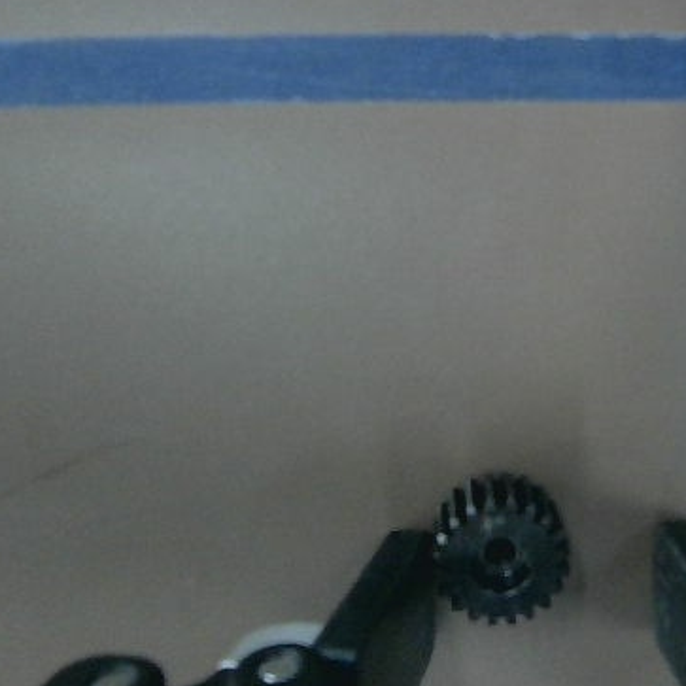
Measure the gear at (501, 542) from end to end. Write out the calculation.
True span ≈ 2.2 cm
Opposite edges: (501, 475), (501, 618)
Apparent span = 618 − 475 = 143 px
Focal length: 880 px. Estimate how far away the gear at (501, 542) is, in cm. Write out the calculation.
Depth = focal length × true span ÷ apparent span = 880 × 2.2 ÷ 143 = 13.5 cm
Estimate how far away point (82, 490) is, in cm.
14.4
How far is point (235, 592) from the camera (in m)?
0.149
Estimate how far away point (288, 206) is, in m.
0.137
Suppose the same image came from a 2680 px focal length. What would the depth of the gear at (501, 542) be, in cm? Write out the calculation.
Depth = focal length × true span ÷ apparent span = 2680 × 2.2 ÷ 143 = 41.2 cm
